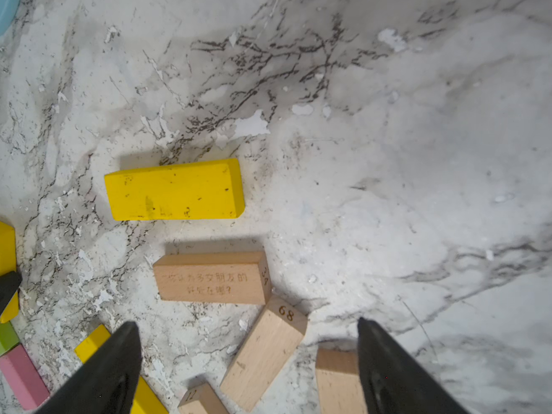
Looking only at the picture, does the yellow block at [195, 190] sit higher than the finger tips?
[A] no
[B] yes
B

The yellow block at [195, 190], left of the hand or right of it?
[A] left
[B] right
A

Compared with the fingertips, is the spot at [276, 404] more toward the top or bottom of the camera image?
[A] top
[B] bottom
B

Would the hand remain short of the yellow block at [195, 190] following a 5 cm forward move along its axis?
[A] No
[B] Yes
B

